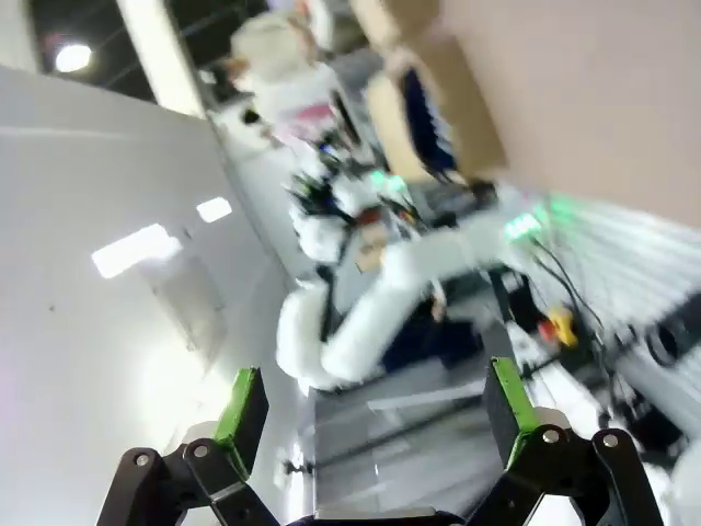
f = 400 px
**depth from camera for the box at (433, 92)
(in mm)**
573 mm

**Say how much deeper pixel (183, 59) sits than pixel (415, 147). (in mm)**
4034 mm

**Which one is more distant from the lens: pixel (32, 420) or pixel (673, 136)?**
pixel (32, 420)

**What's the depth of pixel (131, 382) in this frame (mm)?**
1952 mm

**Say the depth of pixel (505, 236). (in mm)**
894 mm

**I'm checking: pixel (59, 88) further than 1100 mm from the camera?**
yep

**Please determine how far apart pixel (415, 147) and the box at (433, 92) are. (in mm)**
152 mm

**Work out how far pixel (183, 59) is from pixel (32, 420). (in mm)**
5169 mm

